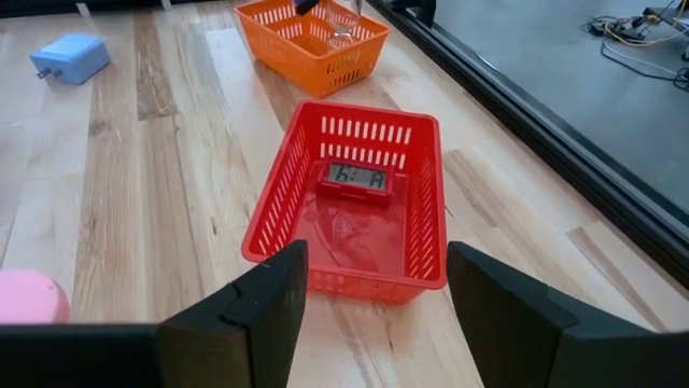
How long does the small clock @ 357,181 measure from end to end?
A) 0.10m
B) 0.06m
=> B
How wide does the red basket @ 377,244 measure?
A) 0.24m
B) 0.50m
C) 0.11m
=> C
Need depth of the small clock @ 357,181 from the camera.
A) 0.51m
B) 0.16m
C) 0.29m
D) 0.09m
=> C
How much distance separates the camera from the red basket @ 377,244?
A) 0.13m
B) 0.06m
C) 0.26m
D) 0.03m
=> C
